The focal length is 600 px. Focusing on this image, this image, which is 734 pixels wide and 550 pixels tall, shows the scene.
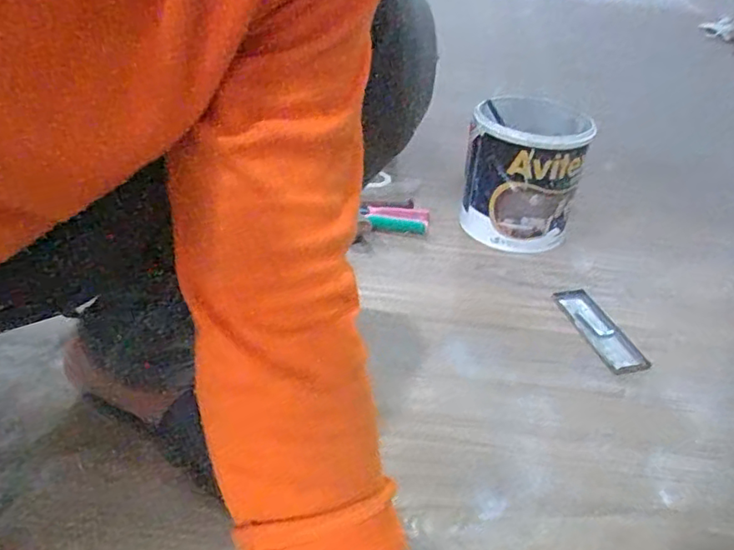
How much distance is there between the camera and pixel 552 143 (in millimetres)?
810

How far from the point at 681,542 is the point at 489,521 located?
0.568 ft

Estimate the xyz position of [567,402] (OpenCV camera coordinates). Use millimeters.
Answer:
(230, 147, 674)

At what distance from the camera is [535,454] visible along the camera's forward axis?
2.021 feet

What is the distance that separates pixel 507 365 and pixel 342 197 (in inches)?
18.59

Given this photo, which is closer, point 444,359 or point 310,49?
point 310,49

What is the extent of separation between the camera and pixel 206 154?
29.1 centimetres

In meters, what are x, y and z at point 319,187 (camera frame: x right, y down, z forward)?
(-0.025, -0.046, 0.319)

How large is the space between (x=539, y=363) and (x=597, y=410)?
9.8 centimetres

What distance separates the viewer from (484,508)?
554 millimetres

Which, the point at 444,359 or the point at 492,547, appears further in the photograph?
the point at 444,359

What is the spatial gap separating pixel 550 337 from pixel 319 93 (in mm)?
558

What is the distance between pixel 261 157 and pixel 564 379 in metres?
0.536

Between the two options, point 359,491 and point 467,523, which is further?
point 467,523

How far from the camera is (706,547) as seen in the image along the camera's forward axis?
51.2cm

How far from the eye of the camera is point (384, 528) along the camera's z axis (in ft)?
1.052

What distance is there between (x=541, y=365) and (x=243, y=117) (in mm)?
557

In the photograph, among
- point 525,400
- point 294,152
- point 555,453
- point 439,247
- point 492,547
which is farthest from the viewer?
point 439,247

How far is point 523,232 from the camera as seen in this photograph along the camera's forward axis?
891 mm

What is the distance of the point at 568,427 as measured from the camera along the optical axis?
25.30 inches

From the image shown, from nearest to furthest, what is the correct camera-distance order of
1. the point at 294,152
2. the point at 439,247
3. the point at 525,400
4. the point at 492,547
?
the point at 294,152 → the point at 492,547 → the point at 525,400 → the point at 439,247

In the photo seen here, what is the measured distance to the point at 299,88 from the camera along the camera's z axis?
28.8cm

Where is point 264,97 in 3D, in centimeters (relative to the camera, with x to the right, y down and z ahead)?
(-4.7, -8.2, 28.1)
